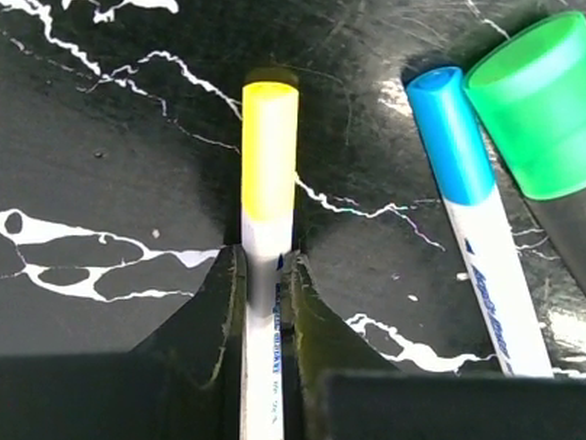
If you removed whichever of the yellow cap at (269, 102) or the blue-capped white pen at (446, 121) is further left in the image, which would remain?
The blue-capped white pen.
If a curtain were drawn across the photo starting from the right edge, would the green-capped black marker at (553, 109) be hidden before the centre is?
Yes.
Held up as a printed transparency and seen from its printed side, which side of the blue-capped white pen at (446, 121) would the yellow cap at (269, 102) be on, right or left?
Left.
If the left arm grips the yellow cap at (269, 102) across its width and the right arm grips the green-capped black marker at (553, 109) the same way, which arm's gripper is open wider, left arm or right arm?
Right arm.
